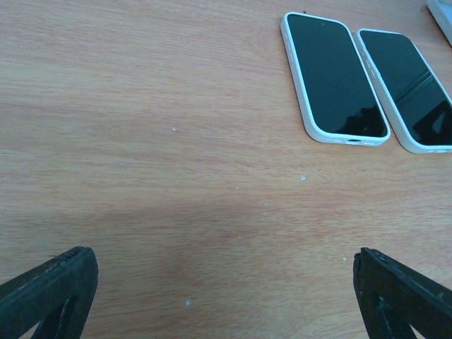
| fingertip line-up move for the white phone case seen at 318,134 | right: 7.0 cm and up: 0.2 cm |
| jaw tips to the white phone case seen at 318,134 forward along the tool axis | 13.4 cm |
